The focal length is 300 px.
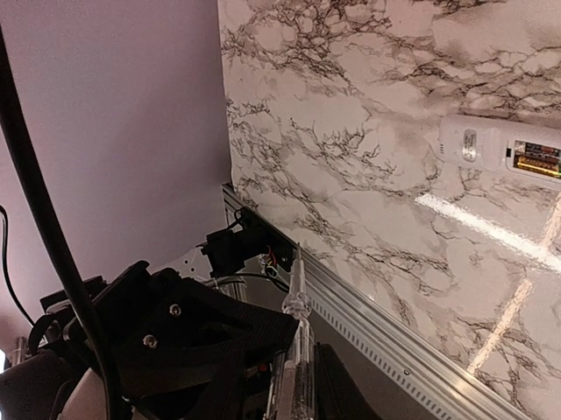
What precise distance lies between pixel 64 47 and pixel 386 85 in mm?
610

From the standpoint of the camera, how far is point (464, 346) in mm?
278

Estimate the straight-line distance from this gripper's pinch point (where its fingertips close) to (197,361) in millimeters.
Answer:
31

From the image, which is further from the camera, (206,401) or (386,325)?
(386,325)

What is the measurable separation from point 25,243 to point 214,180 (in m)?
0.516

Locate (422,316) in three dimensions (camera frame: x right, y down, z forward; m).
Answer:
(0.185, 0.135, 0.328)

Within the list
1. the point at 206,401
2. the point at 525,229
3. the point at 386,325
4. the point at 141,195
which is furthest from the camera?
the point at 141,195

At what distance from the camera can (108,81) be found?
0.540m

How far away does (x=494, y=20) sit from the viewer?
163mm

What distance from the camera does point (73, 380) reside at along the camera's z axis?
142 mm

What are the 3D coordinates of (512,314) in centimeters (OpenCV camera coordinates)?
(23.4, 10.5, 21.9)

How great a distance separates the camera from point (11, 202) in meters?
0.506

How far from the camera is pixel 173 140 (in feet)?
2.197

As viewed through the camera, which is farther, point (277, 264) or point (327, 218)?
point (277, 264)

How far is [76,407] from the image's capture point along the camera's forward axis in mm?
99

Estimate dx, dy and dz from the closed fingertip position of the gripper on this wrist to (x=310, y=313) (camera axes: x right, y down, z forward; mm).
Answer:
(73, 162, 487)

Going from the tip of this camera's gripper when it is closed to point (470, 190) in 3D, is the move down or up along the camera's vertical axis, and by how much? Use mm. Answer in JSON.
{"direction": "up", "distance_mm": 67}

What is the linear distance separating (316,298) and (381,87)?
0.392 meters

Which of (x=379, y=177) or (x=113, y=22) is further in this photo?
(x=113, y=22)

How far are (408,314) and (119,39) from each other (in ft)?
2.379

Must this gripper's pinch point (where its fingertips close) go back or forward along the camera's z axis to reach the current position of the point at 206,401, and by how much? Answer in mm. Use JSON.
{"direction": "back", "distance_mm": 32}

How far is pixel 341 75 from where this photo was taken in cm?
33.3

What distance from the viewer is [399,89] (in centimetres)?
27.3

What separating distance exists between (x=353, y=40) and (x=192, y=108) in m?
0.464

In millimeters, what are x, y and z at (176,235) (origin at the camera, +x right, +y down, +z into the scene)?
(-256, 74, 768)

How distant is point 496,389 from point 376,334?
0.679ft

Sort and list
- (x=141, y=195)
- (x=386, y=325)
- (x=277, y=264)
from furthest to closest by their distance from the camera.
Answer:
(x=141, y=195)
(x=277, y=264)
(x=386, y=325)
